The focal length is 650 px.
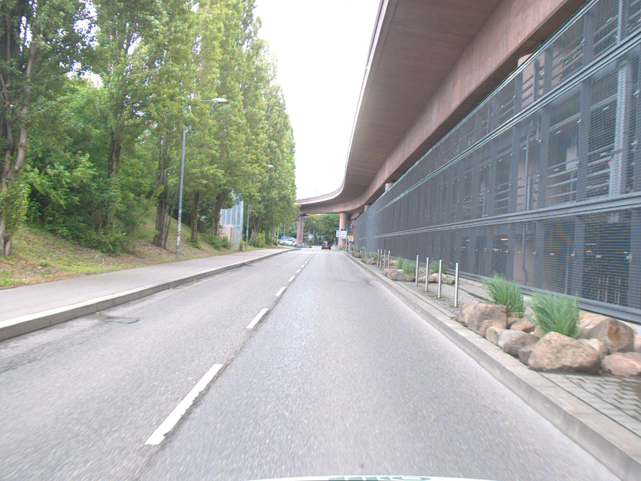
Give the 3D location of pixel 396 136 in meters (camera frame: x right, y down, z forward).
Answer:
(6.55, -8.58, 55.41)

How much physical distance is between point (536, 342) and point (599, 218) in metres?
5.04

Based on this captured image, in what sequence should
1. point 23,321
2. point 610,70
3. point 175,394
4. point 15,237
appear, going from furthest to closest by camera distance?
point 15,237, point 610,70, point 23,321, point 175,394

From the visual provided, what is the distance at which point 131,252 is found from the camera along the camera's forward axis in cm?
3318

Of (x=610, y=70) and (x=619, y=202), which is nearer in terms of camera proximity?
(x=619, y=202)

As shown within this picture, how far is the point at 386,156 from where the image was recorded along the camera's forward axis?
69.5 metres

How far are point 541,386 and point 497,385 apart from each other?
2.90ft

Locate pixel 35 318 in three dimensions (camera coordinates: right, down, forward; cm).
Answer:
(-453, 118, 1051)

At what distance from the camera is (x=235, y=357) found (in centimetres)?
852

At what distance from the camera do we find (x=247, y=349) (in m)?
9.12

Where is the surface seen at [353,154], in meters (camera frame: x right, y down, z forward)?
(3.75, -9.23, 72.31)

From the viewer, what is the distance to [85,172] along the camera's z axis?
86.2ft

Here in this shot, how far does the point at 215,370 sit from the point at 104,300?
6897 millimetres

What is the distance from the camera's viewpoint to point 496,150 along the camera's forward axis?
20132mm

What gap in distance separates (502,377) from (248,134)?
172 feet

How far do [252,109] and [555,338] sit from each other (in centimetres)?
5387

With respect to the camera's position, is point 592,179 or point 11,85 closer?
point 592,179

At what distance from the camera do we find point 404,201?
148ft

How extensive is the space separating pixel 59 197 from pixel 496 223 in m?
17.0

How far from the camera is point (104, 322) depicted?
11790 millimetres

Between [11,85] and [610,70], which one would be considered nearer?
[610,70]

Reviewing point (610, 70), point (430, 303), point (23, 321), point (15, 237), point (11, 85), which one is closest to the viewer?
point (23, 321)

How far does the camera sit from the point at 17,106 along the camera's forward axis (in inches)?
745
